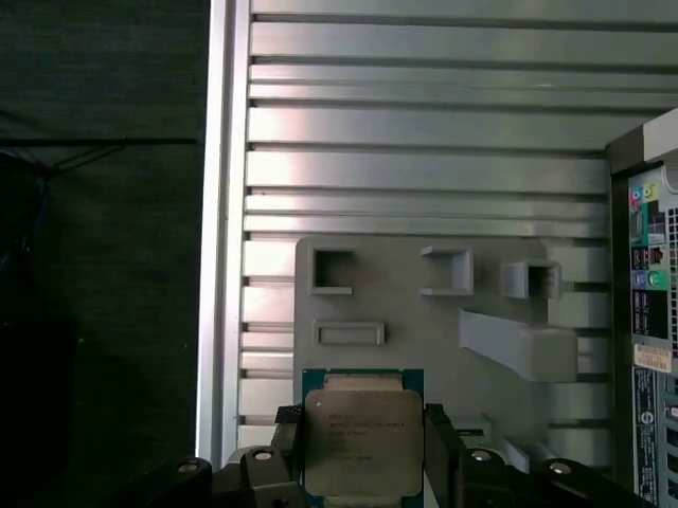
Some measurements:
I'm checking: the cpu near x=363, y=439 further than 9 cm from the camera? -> yep
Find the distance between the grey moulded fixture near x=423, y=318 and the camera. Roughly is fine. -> 36 cm
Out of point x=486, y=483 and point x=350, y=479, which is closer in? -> point x=486, y=483
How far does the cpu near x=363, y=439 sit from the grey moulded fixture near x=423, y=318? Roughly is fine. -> 22 cm
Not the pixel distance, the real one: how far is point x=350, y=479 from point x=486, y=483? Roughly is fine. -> 6 cm
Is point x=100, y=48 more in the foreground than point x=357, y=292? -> nope
